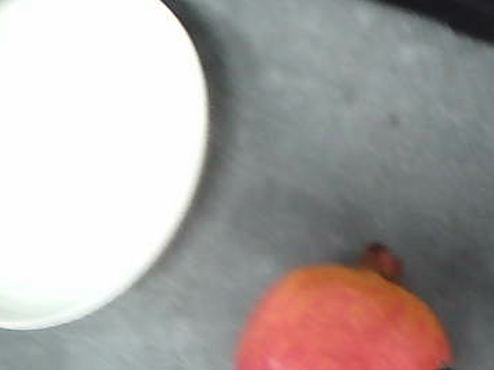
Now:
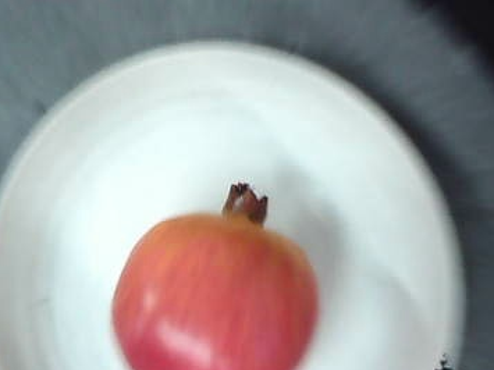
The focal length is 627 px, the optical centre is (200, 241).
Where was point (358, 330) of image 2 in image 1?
[158, 124]
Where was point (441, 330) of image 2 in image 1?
[197, 86]
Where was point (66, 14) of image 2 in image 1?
out of view
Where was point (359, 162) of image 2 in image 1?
[117, 13]
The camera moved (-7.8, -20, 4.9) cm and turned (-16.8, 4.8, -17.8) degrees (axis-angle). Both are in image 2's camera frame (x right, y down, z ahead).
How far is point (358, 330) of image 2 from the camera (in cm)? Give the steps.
Same point in image 1: (158, 124)
Lens distortion: small
With the camera's turn undone = (158, 124) rotated by (16.8, -4.8, 17.8) degrees = (171, -99)
Parallax in y = -99 - 330 = -429 px
Pixels from centre = -99 - 241 = -340 px
Depth = (focal length * move down - pixels from centre * move ahead) / parallax = (627 * (-20) - (-340) * 4.9) / (-429) = (-12540 - (-1666)) / (-429) = -10874 / (-429) = 25.3 cm
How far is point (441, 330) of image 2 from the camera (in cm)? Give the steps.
Same point in image 1: (197, 86)
Lens distortion: small
With the camera's turn undone = (197, 86) rotated by (16.8, -4.8, 17.8) degrees = (226, -129)
Parallax in y = -129 - 330 = -459 px
Pixels from centre = -129 - 241 = -370 px
Depth = (focal length * move down - pixels from centre * move ahead) / parallax = (627 * (-20) - (-370) * 4.9) / (-459) = (-12540 - (-1813)) / (-459) = -10727 / (-459) = 23.4 cm
